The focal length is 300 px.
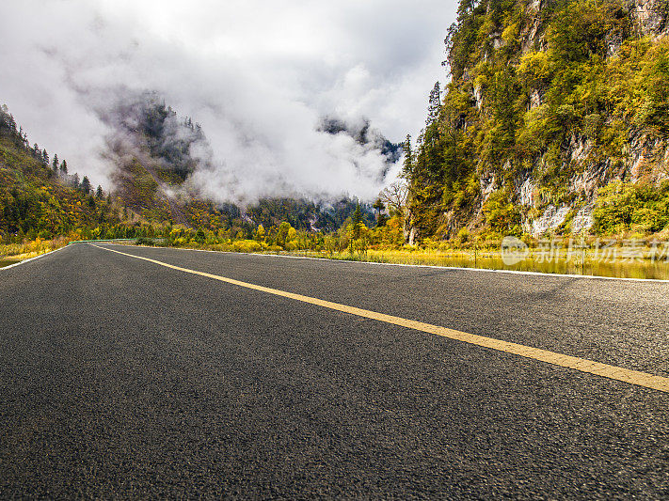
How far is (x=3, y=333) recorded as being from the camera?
9.19 ft

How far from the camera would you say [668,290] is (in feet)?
11.8

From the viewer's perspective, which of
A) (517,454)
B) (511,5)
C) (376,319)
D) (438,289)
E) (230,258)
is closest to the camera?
(517,454)

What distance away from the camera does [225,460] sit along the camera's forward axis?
1.04 meters

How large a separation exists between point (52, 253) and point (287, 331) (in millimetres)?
29766

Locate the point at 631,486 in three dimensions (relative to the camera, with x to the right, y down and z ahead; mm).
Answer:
(826, 656, 848)

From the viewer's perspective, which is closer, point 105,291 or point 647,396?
point 647,396

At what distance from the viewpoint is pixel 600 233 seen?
831 inches

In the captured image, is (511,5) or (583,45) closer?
(583,45)

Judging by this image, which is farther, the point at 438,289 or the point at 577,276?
the point at 577,276

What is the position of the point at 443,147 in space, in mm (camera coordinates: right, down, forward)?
(14742, -13951, 41173)

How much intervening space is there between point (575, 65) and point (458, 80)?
19.6 meters

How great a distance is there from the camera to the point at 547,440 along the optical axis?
108cm

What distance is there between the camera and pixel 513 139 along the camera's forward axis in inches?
1248

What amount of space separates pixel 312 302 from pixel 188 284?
2906mm

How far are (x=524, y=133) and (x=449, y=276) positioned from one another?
104ft

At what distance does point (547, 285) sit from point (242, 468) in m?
4.63

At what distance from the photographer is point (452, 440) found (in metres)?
1.10

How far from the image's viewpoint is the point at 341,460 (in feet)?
3.33

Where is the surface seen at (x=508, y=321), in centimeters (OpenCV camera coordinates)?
(148, 61, 259)

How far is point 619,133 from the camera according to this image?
76.7ft

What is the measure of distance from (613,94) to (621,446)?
34160 millimetres

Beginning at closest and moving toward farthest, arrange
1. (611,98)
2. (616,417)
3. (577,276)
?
1. (616,417)
2. (577,276)
3. (611,98)
